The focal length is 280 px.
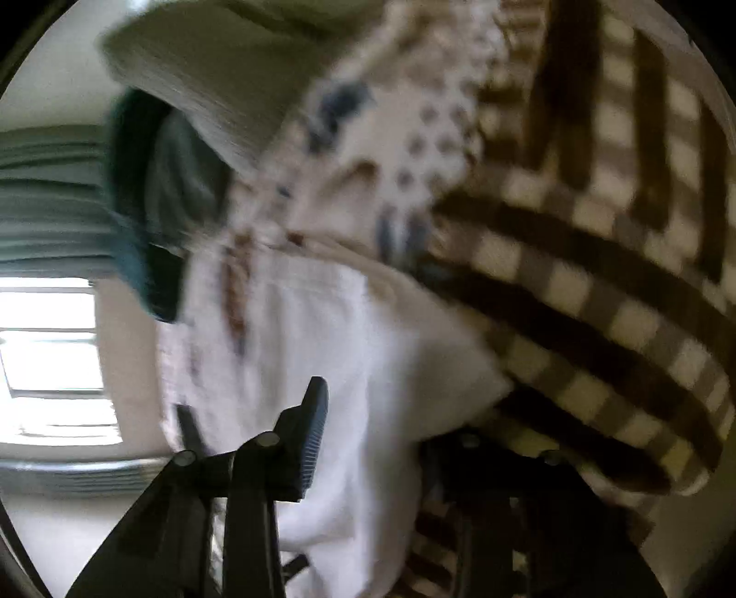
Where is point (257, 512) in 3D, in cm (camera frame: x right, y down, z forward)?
(-2.4, 4.4, 4.8)

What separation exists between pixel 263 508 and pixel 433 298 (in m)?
0.084

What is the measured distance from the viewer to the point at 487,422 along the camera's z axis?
0.278 ft

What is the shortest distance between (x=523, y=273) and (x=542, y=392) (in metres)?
0.037

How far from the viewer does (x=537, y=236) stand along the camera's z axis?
0.072 meters

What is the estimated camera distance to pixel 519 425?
0.252 feet

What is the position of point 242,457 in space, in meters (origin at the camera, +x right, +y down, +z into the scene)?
(-0.034, 0.041, 0.066)

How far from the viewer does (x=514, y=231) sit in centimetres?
7.7

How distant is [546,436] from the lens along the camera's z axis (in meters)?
0.070

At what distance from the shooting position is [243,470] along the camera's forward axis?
6.0 centimetres

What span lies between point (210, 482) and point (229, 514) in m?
0.024

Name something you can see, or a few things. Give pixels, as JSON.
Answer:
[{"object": "checked cloth", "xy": [598, 277]}]

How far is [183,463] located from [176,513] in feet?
0.063

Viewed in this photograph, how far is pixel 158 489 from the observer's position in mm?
52

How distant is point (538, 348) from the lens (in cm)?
7.3
